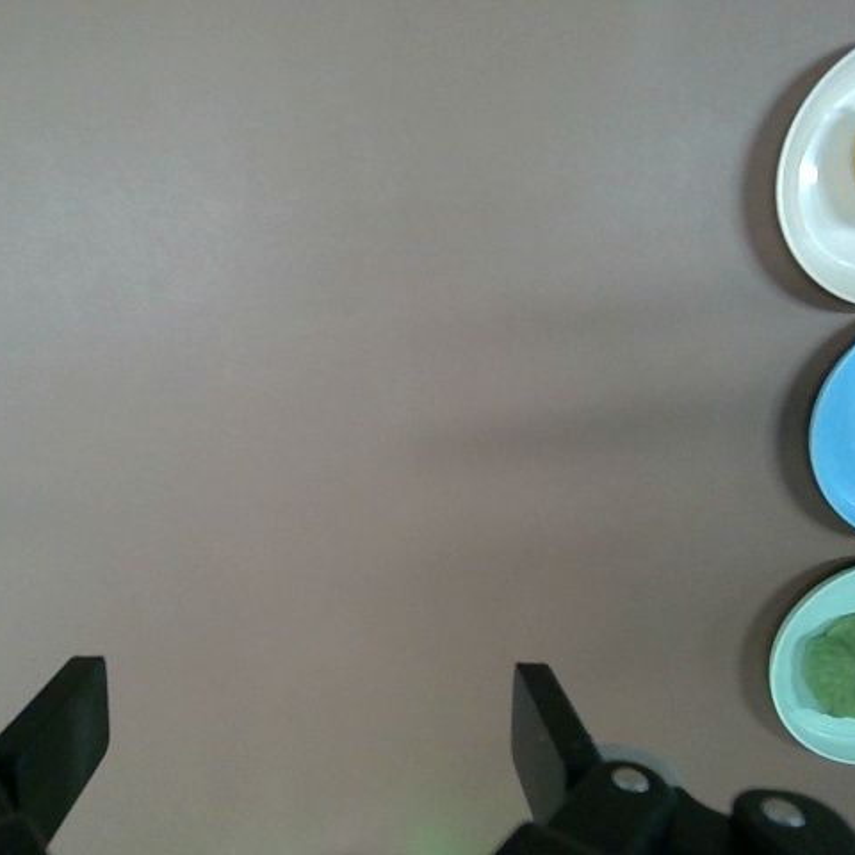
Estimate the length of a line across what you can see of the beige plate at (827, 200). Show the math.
Actual span ≈ 17.2 cm
Edge pixels: (846, 54), (846, 300)
Span in the image = 300 - 54 = 246 px
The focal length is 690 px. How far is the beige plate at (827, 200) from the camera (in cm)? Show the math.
Depth = focal length * actual span / span in the image = 690 * 17.2 / 246 = 48.2 cm
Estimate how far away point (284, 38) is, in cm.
50.3
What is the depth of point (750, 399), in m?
0.56
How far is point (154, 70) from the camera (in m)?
0.51
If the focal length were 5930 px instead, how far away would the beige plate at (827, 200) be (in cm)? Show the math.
Depth = focal length * actual span / span in the image = 5930 * 17.2 / 246 = 414.6 cm
